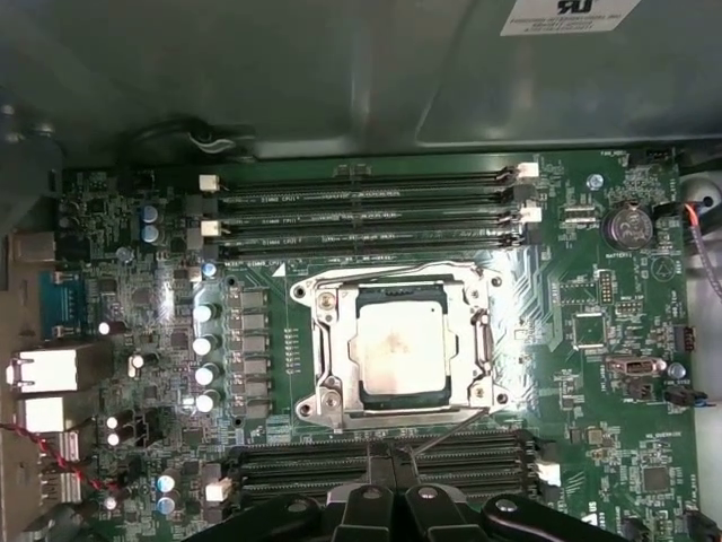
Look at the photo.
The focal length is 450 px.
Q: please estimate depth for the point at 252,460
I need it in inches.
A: 8
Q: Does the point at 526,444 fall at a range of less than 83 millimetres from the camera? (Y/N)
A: N
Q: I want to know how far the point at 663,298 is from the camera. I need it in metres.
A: 0.22
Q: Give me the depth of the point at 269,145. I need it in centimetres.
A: 20
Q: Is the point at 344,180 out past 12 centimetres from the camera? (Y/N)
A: Y
